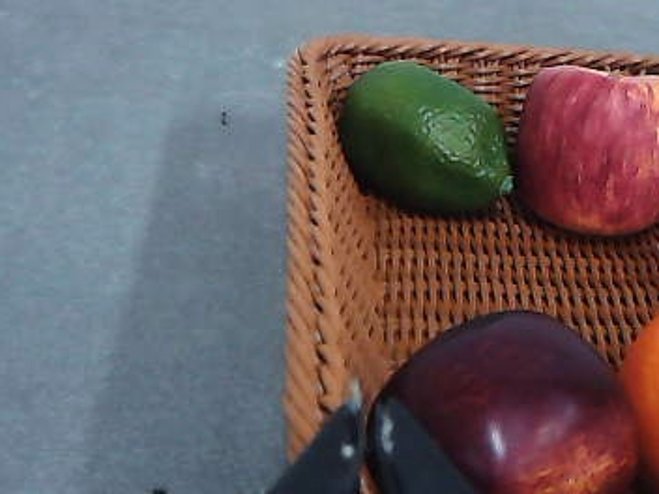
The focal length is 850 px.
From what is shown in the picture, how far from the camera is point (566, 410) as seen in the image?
20.2 cm

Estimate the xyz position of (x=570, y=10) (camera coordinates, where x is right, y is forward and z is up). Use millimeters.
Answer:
(194, 674, 192)

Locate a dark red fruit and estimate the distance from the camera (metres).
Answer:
(519, 420), 0.199 metres

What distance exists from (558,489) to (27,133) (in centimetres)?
33.6

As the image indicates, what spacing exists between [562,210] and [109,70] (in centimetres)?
29.1

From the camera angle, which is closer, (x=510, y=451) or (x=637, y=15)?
(x=510, y=451)

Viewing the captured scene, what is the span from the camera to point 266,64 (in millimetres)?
534

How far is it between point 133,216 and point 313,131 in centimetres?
10.7

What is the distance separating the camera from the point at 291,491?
0.099 m

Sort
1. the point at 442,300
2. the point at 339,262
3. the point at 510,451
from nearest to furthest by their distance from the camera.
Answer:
the point at 510,451
the point at 339,262
the point at 442,300

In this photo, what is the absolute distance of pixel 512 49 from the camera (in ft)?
1.341

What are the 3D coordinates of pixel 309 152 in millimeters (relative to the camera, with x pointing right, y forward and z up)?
(-7, 305, 34)

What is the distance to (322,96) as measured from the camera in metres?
0.366

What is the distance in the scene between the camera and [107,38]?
1.805ft

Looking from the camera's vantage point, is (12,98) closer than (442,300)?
No

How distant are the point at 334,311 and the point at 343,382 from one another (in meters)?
0.026

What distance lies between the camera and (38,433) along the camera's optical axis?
0.909 ft

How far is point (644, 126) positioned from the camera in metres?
0.327

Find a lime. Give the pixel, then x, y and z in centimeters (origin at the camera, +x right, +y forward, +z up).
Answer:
[425, 137], at (4.0, 34.7, 4.5)
